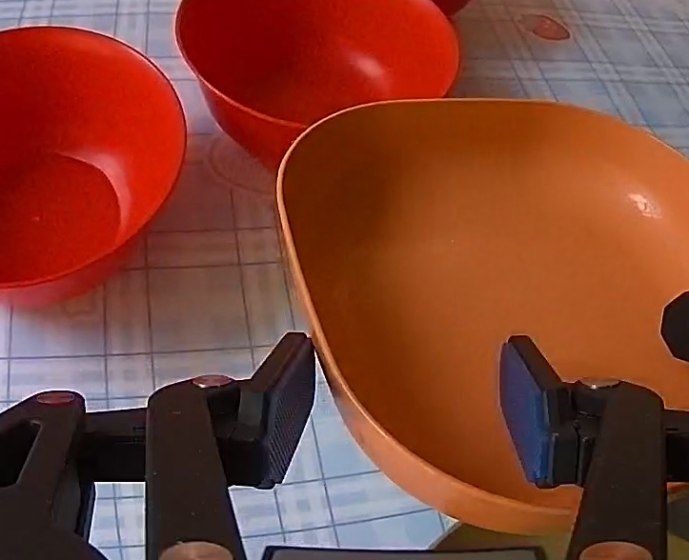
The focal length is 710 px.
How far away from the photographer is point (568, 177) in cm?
20.9

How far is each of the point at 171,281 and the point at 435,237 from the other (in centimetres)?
11.1

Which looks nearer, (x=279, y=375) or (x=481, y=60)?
(x=279, y=375)

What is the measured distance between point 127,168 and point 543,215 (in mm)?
156

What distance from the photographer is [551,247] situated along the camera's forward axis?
19.6 cm

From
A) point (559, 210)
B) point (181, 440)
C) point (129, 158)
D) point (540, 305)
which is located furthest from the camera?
point (129, 158)

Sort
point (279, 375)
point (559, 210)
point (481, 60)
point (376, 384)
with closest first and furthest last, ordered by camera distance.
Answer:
point (279, 375)
point (376, 384)
point (559, 210)
point (481, 60)

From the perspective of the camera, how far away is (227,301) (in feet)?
0.841

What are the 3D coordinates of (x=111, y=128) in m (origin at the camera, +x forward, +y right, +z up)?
(0.260, -0.092, 0.057)

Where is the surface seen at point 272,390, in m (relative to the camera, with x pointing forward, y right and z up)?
(0.110, -0.011, -0.017)

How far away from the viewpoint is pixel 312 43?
12.52 inches

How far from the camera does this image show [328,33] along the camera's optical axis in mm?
317

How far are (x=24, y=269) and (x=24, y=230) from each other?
0.055ft

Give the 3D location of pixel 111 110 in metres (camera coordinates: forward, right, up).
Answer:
(0.256, -0.091, 0.063)

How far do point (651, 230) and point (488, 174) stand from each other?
0.054 meters

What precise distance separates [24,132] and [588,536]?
0.851 ft

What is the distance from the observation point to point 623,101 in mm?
361

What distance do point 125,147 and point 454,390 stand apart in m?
0.165

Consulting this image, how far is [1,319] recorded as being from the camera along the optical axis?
234 mm

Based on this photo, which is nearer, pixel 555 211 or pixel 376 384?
pixel 376 384

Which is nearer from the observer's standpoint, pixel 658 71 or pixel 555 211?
pixel 555 211

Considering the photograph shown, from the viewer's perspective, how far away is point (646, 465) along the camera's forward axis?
3.07 inches

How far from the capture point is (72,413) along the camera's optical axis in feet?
0.299
